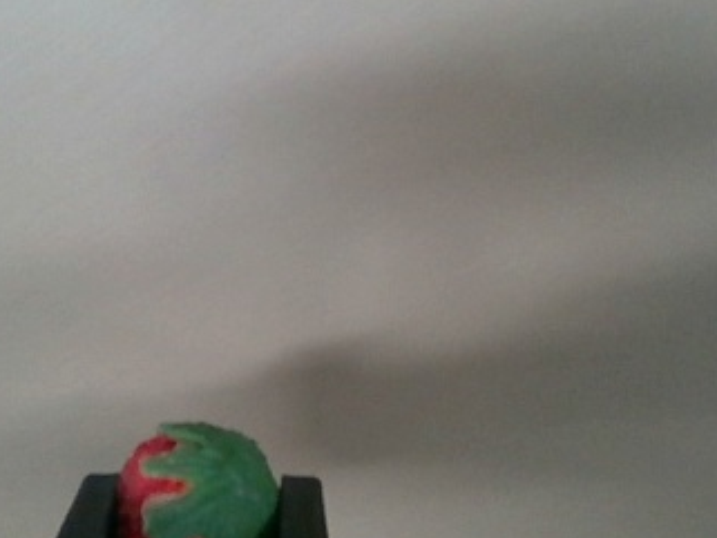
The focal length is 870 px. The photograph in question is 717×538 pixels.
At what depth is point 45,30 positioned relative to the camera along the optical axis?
0.181 metres

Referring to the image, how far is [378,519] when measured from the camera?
0.705 ft

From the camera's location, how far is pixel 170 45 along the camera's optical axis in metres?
0.182

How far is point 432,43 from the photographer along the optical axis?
0.598ft

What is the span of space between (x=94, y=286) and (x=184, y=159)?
3.8cm

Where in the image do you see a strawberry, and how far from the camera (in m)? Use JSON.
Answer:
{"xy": [199, 523], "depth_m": 0.136}

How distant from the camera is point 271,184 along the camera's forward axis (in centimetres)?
19.1

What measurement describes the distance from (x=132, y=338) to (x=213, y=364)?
0.066 feet

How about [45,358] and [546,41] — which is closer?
[546,41]

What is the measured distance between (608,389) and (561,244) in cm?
3.6

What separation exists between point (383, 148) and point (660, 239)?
63 millimetres

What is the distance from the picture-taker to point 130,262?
0.643 feet

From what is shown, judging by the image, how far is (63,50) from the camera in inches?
7.17

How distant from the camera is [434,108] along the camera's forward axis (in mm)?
186

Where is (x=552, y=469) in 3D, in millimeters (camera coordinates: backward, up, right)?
(-210, -46, 44)

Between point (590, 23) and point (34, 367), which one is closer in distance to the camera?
point (590, 23)

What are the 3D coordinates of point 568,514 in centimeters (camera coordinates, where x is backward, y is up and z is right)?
(-21.4, -5.7, 4.9)
